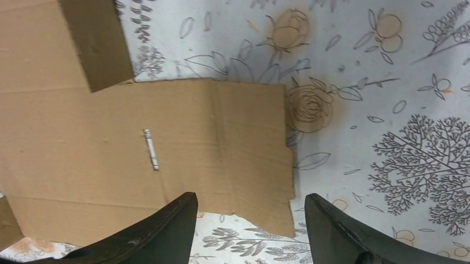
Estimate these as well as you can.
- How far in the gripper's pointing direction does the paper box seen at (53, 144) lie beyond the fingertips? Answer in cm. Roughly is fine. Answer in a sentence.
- The approach-axis offset between the TCP and the paper box seen at (53, 144) is 7 centimetres.
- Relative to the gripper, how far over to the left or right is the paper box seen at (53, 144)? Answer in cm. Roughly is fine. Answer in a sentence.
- I need to move sideways to line up with the paper box seen at (53, 144), and the move is 15 centimetres to the left.
